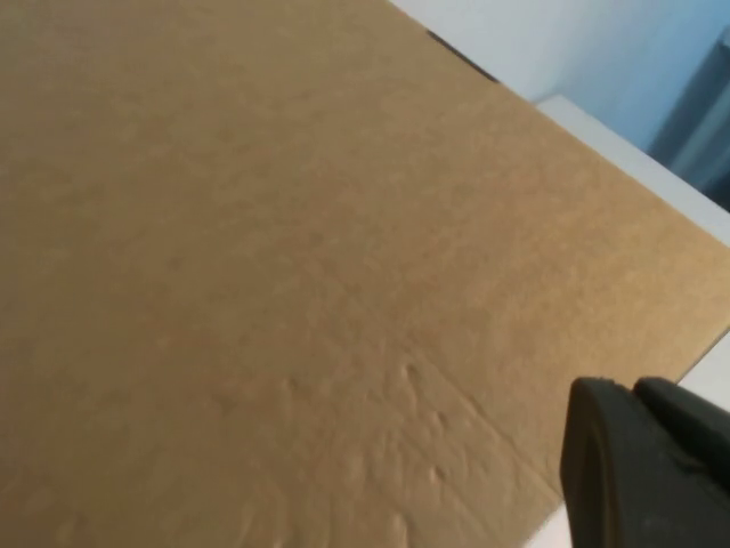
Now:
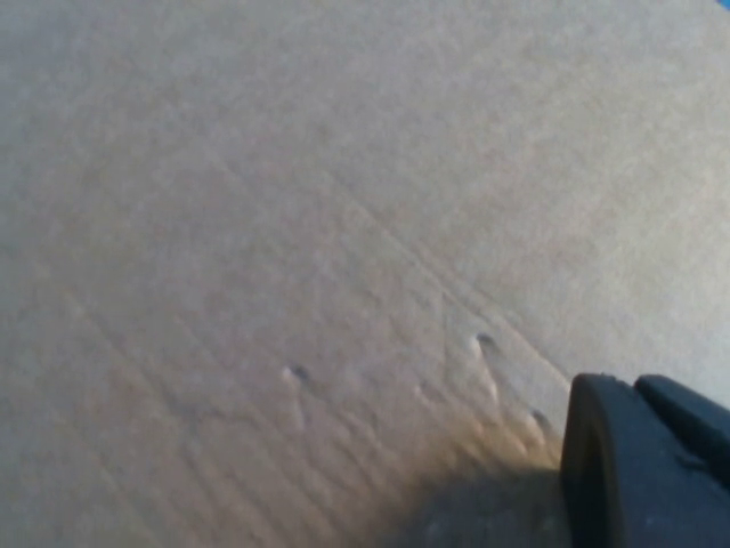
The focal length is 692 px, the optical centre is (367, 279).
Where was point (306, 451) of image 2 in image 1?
[294, 431]
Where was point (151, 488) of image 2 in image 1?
[200, 446]
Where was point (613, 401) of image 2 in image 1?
on the gripper
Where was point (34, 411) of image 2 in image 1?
[131, 400]
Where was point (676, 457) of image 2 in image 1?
on the gripper
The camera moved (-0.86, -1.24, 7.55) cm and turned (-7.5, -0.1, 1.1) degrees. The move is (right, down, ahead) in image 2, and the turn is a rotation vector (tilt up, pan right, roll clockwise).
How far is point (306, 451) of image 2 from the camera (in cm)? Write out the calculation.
Same point in image 1: (294, 431)
Lens distortion: small
With the camera's turn undone = (294, 431) rotated by (7.5, 0.1, -1.1) degrees = (299, 339)
Shift in y = 339 − 451 = -112 px
Pixels from centre = 339 − 279 = 60 px
Depth = (focal length × move down − pixels from centre × move ahead) / shift = (692 × (-1.24) − 60 × 7.55) / (-112) = (-858.08 − 453) / (-112) = -1311.08 / (-112) = 11.7 cm
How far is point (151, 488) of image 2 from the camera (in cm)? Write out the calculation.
Same point in image 1: (200, 446)
Lens distortion: small
With the camera's turn undone = (200, 446) rotated by (7.5, 0.1, -1.1) degrees = (207, 356)
Shift in y = 356 − 488 = -132 px
Pixels from centre = 356 − 279 = 77 px
Depth = (focal length × move down − pixels from centre × move ahead) / shift = (692 × (-1.24) − 77 × 7.55) / (-132) = (-858.08 − 581.35) / (-132) = -1439.43 / (-132) = 10.9 cm
